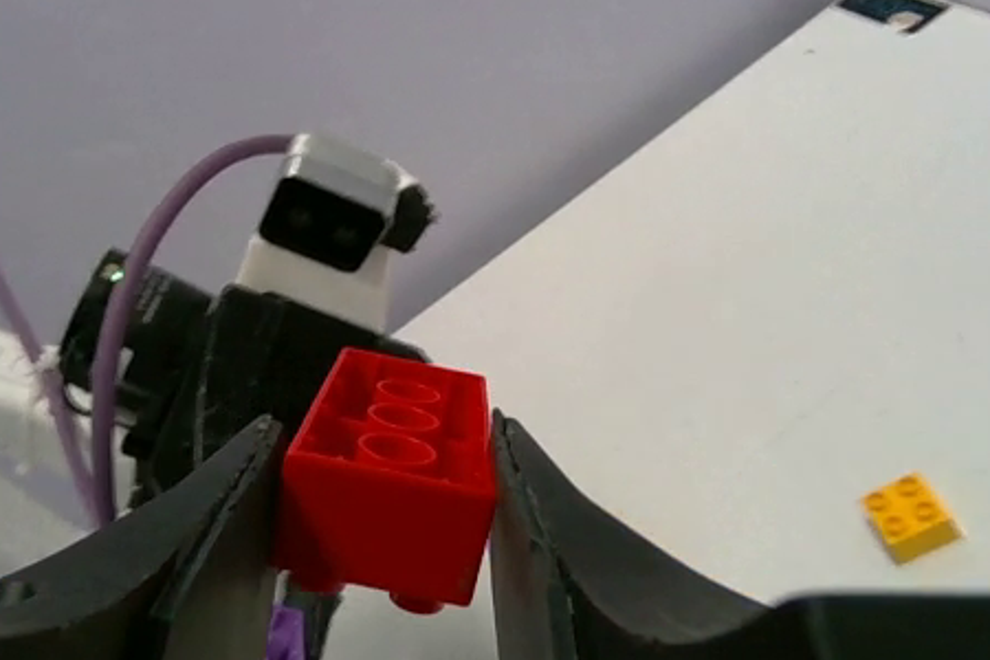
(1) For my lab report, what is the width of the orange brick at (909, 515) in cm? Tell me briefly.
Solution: Just about 3.4 centimeters.
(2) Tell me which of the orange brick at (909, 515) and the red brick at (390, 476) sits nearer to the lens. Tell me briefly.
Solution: The red brick, by the look of it.
